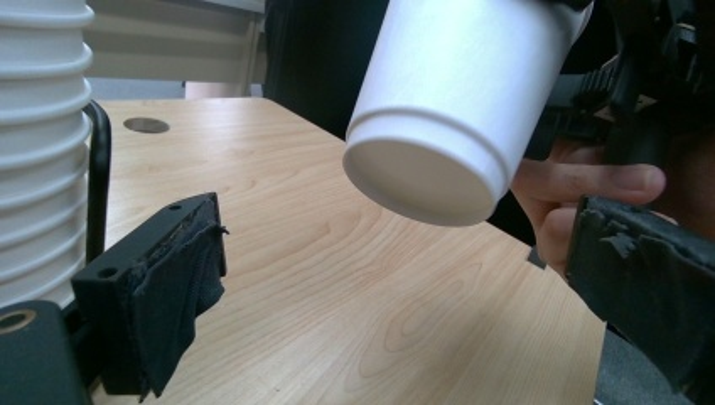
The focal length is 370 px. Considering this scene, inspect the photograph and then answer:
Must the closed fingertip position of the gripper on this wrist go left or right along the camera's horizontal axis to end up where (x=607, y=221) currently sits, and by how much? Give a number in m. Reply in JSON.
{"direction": "right", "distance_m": 0.046}

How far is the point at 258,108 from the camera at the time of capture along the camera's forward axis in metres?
0.62

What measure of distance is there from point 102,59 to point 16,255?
1.67 meters

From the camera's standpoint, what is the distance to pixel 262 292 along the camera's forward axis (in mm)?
263

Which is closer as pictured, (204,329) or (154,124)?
(204,329)

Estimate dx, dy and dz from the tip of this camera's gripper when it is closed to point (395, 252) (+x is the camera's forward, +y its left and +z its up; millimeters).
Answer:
(243, -27, -41)

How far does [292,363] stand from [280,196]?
0.655ft

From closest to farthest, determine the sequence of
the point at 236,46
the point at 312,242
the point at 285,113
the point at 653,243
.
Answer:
the point at 653,243 < the point at 312,242 < the point at 285,113 < the point at 236,46

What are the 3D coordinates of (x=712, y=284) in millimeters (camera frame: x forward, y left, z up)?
(61, -59, -14)

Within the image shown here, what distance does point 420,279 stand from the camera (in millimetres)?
330

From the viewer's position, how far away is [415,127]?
11.6 cm

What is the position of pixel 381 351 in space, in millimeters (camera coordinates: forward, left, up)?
(247, -17, -101)

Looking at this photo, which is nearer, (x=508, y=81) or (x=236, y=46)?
(x=508, y=81)

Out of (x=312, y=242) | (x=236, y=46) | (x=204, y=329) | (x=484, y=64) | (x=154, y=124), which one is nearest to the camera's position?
(x=484, y=64)

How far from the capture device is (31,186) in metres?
0.12

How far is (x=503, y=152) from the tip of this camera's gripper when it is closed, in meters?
0.04

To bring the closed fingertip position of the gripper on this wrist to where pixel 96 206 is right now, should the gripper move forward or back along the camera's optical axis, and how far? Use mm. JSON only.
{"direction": "forward", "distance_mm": 26}

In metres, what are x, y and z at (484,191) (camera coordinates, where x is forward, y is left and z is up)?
(0.124, -0.043, 0.004)

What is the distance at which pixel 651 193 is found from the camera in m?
0.15

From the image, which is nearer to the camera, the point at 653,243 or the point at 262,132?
the point at 653,243

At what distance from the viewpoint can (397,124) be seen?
11.8 cm

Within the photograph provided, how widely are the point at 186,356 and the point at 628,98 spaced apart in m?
0.24

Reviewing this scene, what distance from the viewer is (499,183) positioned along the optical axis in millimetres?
124

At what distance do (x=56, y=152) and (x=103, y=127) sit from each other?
2.2 centimetres

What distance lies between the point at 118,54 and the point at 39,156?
168.9 cm

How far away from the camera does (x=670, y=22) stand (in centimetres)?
13.0
